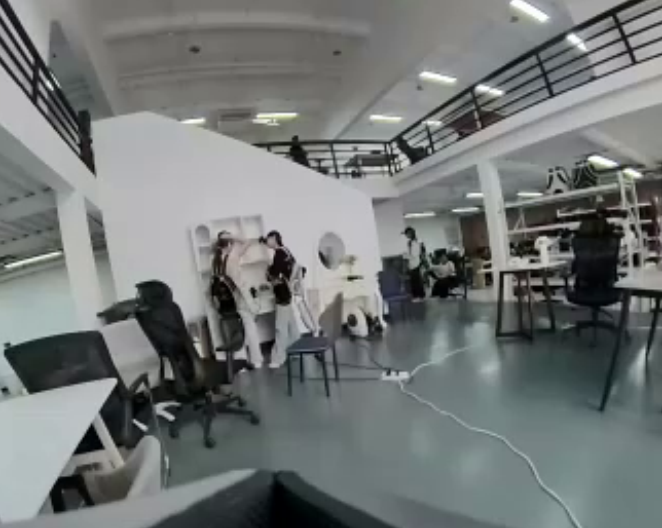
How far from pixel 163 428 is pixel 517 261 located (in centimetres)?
382.1

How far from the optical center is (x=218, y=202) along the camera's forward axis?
13.532 ft

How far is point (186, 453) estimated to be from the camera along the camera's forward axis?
1.671 m

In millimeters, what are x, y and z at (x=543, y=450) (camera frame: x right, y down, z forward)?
(1139, 896, 1312)

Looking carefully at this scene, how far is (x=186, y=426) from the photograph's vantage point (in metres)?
2.062

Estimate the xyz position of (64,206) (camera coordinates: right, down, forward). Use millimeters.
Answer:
(-2785, -736, 2625)

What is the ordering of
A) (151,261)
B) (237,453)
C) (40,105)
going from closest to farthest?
(237,453) < (40,105) < (151,261)

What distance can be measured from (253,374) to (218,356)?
679 mm

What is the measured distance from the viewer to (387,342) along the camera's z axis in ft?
12.488

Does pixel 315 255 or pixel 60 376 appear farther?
pixel 315 255

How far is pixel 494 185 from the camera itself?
504.2 cm

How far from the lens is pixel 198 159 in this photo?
4082 mm

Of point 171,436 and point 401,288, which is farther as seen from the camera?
point 401,288

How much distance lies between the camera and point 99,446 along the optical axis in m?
1.022

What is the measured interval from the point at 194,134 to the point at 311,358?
348.6 cm

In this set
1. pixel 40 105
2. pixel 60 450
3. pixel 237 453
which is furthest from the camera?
pixel 40 105

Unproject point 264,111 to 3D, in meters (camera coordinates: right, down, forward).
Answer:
(-1.749, -4.338, 8.430)

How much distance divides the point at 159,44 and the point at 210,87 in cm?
198.9

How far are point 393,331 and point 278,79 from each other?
22.497ft

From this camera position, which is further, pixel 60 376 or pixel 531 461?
pixel 531 461

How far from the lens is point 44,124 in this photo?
2.017 meters

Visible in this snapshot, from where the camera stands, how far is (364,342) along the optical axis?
3937 millimetres

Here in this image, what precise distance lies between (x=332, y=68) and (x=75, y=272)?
24.641 ft
